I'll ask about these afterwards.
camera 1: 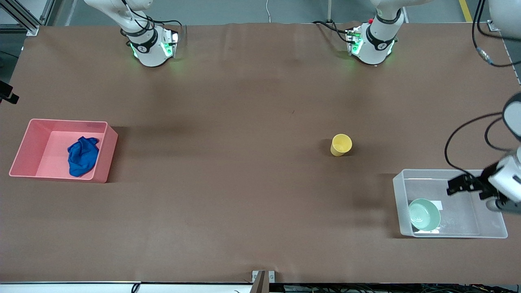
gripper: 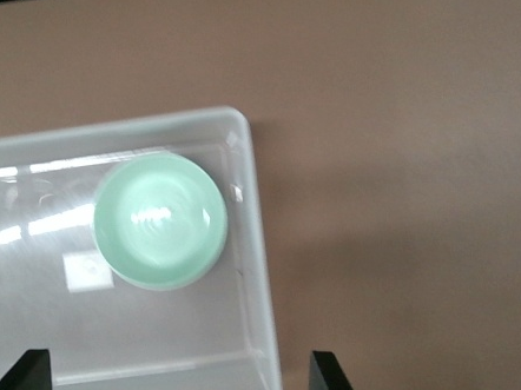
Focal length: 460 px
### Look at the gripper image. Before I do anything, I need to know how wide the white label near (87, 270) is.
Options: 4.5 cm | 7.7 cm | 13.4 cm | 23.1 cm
4.5 cm

